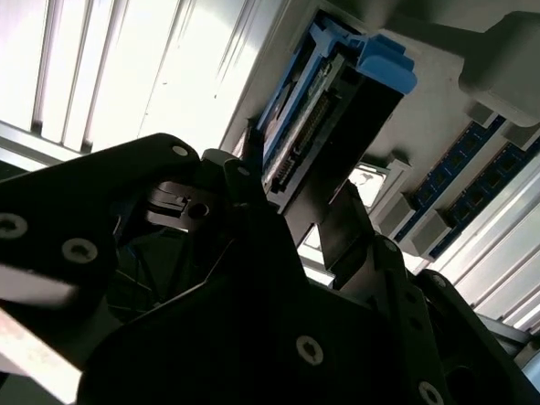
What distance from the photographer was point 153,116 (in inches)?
10.97

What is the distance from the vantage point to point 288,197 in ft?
0.433

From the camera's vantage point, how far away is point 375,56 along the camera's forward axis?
99 millimetres

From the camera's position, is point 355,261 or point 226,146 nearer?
point 355,261

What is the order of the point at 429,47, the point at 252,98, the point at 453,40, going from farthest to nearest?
the point at 252,98 → the point at 429,47 → the point at 453,40

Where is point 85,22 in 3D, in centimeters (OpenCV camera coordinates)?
(-12.7, -12.4, 24.4)

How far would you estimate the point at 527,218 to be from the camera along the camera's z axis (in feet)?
1.049

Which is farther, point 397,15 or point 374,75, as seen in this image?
point 397,15

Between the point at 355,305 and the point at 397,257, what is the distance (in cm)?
3.2

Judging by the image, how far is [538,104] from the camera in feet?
0.396

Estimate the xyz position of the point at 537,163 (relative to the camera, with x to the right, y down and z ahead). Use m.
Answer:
(0.218, -0.032, 0.293)

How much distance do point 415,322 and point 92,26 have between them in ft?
0.884

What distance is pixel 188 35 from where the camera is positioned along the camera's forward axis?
248 mm

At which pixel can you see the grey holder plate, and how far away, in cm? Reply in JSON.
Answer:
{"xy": [451, 91], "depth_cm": 25.4}

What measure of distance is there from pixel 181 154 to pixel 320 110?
4.6 centimetres

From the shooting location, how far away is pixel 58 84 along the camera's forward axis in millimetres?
267

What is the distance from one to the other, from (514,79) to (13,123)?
0.330 m

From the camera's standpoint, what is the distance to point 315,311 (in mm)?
74

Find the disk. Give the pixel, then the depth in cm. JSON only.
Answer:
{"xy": [342, 101], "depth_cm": 11.3}

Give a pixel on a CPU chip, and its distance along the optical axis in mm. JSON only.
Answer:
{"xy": [371, 184], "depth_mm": 281}
